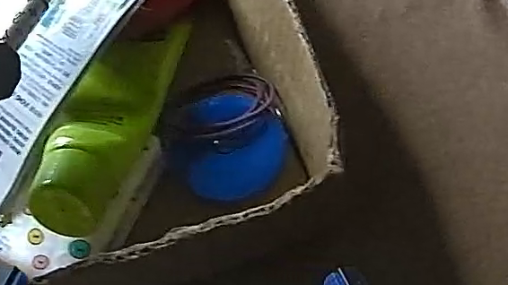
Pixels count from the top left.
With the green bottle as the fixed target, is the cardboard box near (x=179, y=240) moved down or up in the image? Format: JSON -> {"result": "up"}
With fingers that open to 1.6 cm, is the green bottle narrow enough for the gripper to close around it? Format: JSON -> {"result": false}
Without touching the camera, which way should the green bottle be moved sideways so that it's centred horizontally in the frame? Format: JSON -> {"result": "right"}
